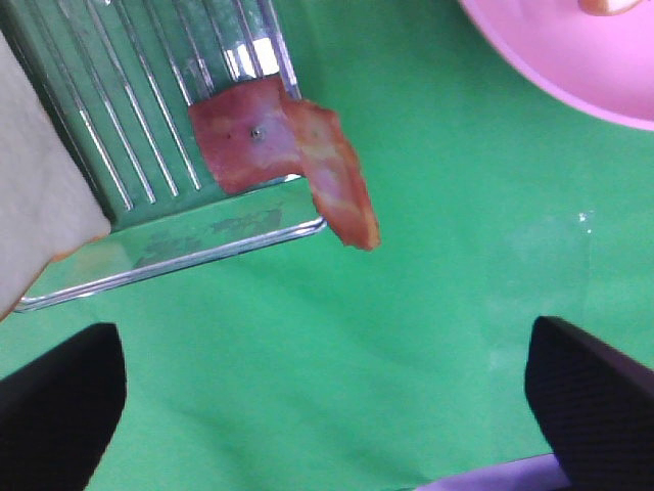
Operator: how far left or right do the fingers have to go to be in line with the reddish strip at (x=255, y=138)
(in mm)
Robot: left: 28
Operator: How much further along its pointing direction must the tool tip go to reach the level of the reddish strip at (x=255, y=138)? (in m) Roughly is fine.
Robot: 0.11
